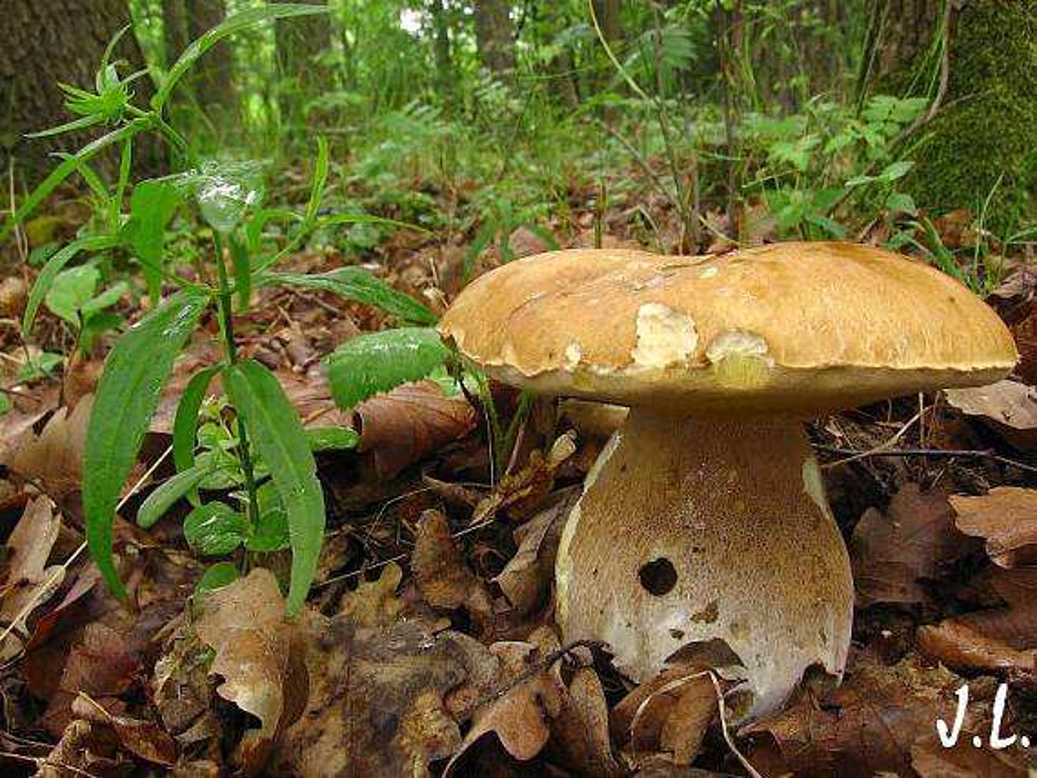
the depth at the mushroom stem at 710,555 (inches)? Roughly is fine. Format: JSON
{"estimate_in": 15}
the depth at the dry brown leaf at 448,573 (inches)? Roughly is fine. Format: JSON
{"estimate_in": 17}
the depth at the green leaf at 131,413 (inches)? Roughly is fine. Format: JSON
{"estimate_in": 13}
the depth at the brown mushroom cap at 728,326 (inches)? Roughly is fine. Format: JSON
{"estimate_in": 13}
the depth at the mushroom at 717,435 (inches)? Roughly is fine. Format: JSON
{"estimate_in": 15}
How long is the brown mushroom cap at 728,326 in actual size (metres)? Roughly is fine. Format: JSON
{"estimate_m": 0.13}
